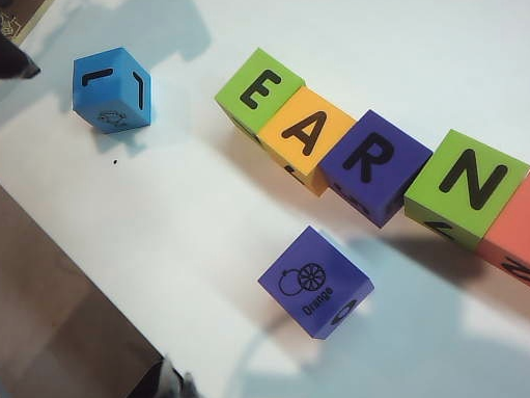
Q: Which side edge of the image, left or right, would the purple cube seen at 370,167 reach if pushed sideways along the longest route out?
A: left
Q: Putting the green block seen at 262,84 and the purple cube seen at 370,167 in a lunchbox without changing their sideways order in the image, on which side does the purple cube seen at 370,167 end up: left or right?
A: right
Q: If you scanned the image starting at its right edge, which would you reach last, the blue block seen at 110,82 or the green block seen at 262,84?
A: the blue block
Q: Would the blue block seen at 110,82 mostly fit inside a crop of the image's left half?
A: yes
